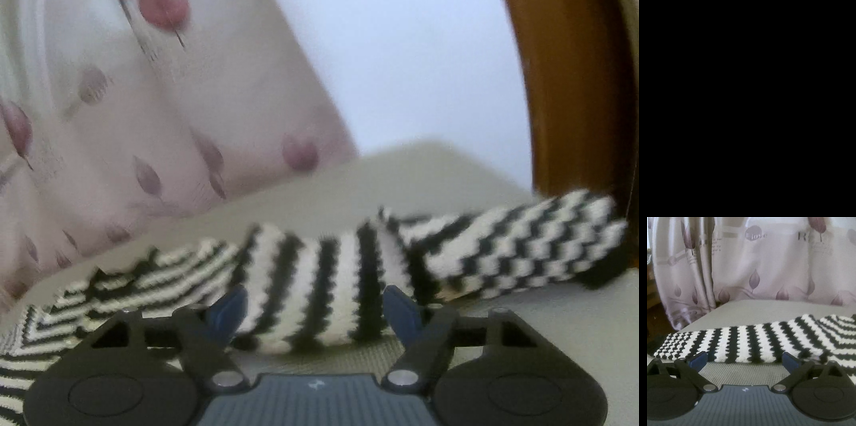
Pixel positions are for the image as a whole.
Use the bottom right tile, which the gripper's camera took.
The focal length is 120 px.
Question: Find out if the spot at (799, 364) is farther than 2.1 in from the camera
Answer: Yes

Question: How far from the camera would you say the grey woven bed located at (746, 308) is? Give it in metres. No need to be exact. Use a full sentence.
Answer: The depth of the grey woven bed located at (746, 308) is 0.45 m.

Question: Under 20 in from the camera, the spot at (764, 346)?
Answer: Yes

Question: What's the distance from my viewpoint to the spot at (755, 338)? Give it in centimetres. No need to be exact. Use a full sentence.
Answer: The spot at (755, 338) is at a depth of 25 cm.

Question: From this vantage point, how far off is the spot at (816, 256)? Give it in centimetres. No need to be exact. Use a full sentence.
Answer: The distance from the camera to the spot at (816, 256) is 36 cm.

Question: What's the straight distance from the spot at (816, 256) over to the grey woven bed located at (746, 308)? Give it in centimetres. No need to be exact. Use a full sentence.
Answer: The real-world distance between the spot at (816, 256) and the grey woven bed located at (746, 308) is approximately 35 cm.

